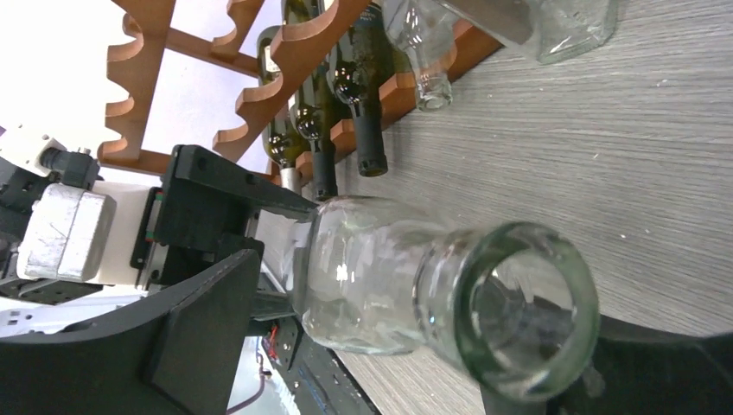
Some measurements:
Query: After spinning the image a full circle, would the wine rack located at (136, 56) lie left or right of centre?
(1) right
(2) left
Result: (2) left
Query: Taking x to grow rightward, would the offset dx = x_centre - x_object for the wine rack located at (136, 56) be negative or positive?
(1) positive
(2) negative
Result: (1) positive
